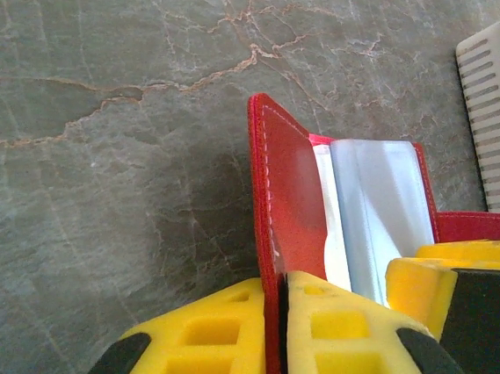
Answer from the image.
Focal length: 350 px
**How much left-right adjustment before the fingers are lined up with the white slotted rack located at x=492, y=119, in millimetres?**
158 millimetres to the right

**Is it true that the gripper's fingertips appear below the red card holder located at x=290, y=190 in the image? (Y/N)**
Y

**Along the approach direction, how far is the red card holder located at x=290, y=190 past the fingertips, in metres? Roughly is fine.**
0.02 metres

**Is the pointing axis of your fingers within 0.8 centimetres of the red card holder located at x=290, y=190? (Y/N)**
N

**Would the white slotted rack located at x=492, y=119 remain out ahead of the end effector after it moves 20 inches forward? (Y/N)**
N

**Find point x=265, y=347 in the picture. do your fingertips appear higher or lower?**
higher

